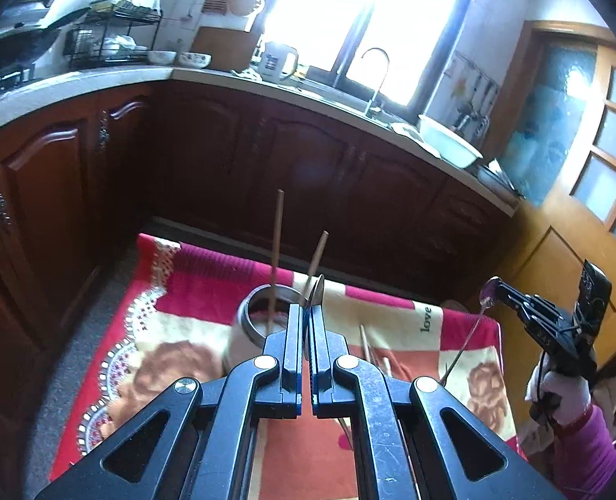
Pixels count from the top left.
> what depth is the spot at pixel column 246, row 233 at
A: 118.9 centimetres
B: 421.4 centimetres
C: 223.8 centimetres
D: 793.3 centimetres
A
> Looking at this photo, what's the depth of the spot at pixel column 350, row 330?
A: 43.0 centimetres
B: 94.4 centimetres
A
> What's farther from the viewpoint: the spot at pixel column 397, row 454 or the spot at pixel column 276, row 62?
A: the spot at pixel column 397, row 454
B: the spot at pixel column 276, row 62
B
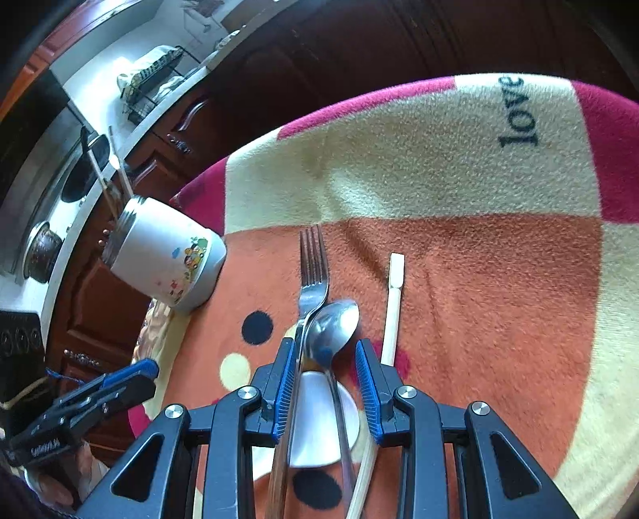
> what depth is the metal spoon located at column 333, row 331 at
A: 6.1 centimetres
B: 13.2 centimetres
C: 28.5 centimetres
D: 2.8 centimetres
B
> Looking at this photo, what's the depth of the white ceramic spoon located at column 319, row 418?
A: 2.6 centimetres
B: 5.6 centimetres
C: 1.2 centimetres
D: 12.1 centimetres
D
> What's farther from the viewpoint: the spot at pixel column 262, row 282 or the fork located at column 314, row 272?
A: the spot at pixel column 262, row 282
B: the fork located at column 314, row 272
A
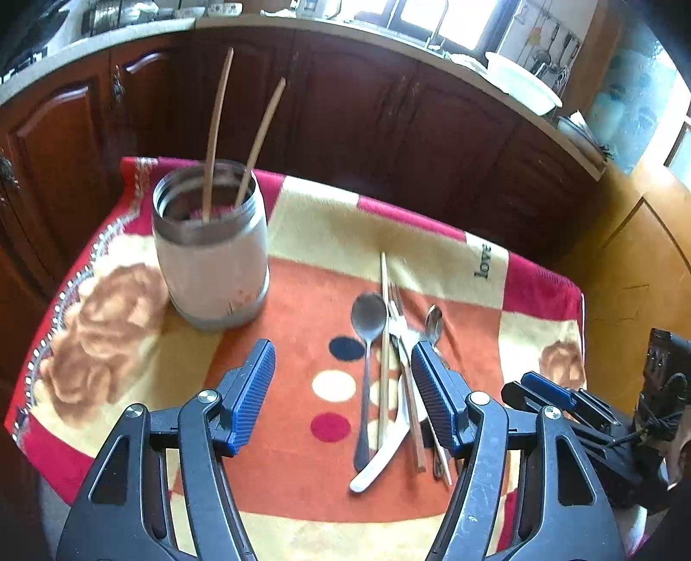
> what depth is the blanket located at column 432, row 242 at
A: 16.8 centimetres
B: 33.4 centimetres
B
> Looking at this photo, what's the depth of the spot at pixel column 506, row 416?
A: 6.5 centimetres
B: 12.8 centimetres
A
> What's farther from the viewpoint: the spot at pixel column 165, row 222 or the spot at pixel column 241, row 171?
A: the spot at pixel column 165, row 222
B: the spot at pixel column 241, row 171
B
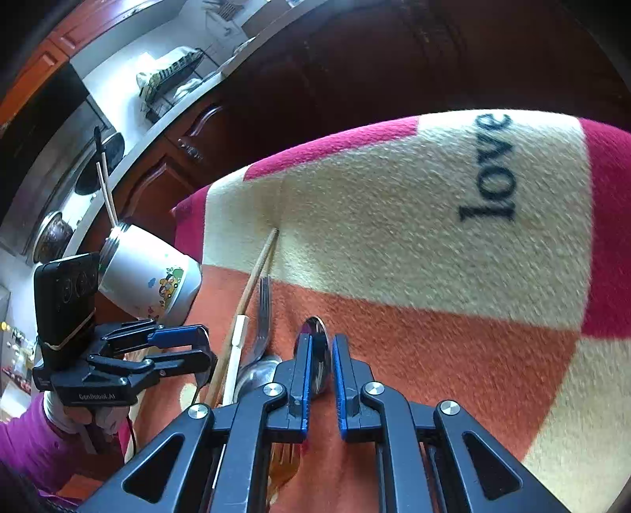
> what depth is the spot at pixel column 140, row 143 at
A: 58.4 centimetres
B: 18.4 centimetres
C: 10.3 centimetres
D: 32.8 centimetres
A
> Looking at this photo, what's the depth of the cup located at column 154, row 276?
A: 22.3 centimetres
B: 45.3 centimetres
A
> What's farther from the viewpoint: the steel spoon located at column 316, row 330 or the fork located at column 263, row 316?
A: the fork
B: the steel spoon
A
